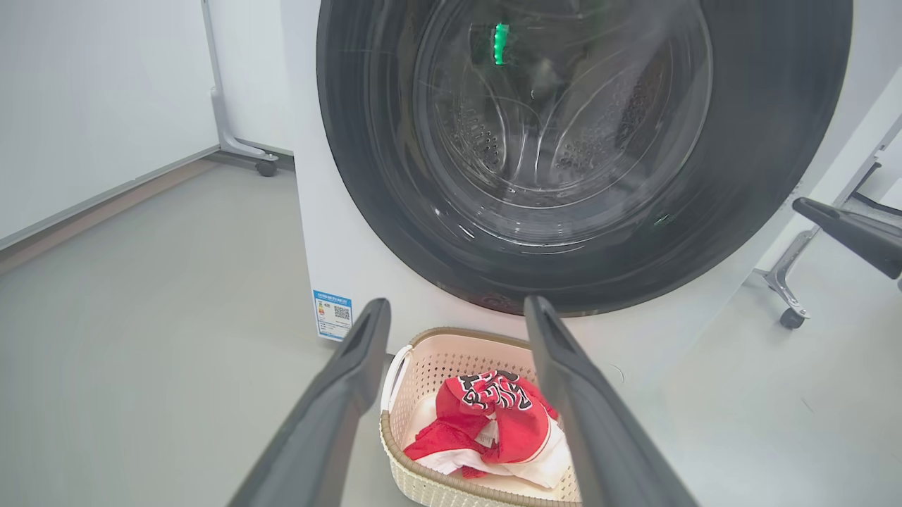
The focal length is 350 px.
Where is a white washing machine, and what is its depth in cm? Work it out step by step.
Pixel: (555, 146)
Opposite edges: (299, 193), (790, 193)
Span in pixels = 790 - 299 = 491 px
True span ~ 53.4 cm
Distance = focal length * true span / span in pixels = 350 * 53.4 / 491 = 38.1 cm
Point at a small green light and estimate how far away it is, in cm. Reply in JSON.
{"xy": [502, 29], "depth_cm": 34.9}
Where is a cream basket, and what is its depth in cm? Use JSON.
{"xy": [449, 353], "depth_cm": 53.2}
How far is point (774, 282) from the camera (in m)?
0.963
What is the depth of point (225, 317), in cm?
64.9
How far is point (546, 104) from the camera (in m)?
0.384
